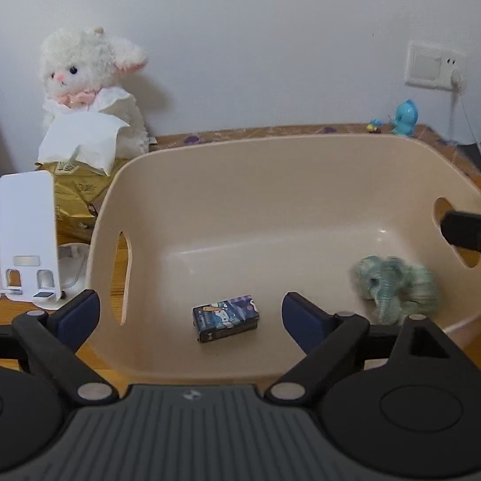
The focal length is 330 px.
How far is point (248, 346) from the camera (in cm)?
25.5
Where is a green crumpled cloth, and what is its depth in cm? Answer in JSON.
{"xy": [395, 285], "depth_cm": 24.0}
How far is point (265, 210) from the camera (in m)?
0.323
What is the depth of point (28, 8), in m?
0.402
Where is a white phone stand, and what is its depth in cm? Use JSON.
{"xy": [27, 234], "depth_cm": 27.0}
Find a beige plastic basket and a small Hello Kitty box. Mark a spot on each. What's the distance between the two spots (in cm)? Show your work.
Beige plastic basket: at (236, 159), depth ≈ 28.9 cm
Small Hello Kitty box: at (226, 318), depth ≈ 26.0 cm
Difference in the image plane ≈ 13.5 cm
Depth difference = 28.9 - 26.0 = 2.9 cm
Total distance = √(difference in the image plane² + depth difference²) = √(13.5² + 2.9²) = 13.8 cm
